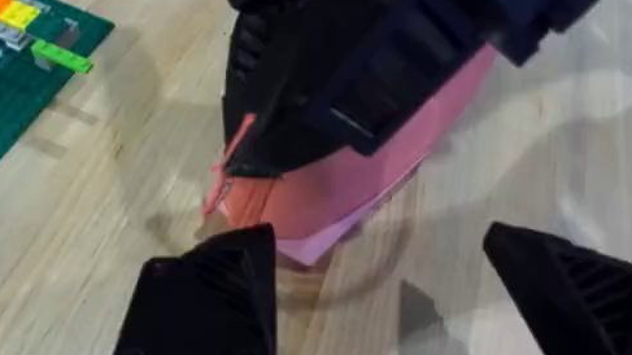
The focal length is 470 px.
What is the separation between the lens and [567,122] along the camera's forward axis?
402mm

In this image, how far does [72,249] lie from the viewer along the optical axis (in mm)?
245

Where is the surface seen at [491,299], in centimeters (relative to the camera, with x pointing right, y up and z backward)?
(10.7, -7.5, -29.6)

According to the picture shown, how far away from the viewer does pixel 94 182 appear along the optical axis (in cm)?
26.9

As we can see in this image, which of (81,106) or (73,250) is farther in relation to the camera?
(81,106)

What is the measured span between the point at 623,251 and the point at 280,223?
0.257 metres

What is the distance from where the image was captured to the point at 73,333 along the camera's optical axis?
0.732 ft

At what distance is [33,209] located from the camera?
0.250 m

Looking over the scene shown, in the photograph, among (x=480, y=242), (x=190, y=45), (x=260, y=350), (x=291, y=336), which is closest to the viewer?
(x=260, y=350)

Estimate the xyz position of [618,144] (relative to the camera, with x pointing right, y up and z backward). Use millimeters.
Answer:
(240, 26, -402)

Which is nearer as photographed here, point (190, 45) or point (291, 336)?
point (291, 336)

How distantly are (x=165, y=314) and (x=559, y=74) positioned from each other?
16.19 inches

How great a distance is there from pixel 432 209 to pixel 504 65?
0.171 meters

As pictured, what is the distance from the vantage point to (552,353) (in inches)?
6.77

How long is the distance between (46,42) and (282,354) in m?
0.208

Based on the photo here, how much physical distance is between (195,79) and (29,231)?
0.148 meters

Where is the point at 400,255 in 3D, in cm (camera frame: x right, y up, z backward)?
(5.2, -4.9, -29.6)

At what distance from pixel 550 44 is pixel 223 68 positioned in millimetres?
300

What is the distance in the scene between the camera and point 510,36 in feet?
0.472

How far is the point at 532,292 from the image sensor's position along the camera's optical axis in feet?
0.595

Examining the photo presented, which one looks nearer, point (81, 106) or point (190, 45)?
point (81, 106)

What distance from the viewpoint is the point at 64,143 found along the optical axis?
0.277 metres

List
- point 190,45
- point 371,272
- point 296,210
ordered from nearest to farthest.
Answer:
point 296,210 → point 371,272 → point 190,45
